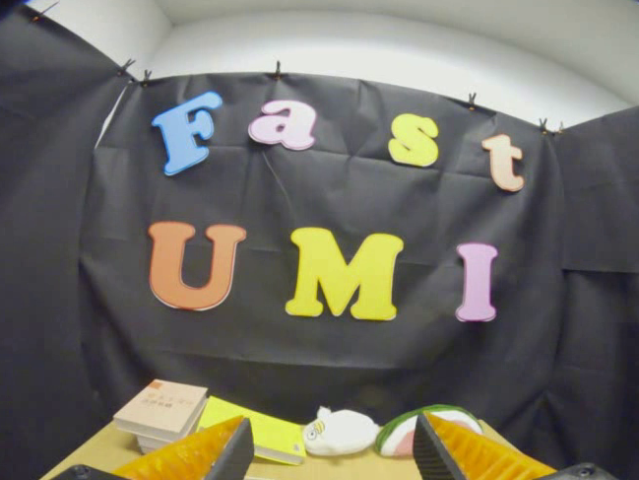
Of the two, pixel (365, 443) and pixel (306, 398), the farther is pixel (306, 398).
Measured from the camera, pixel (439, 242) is 937 millimetres away.
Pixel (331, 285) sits 900 millimetres from the camera.
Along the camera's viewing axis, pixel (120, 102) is 922 millimetres out.
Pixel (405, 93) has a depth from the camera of 983 millimetres.
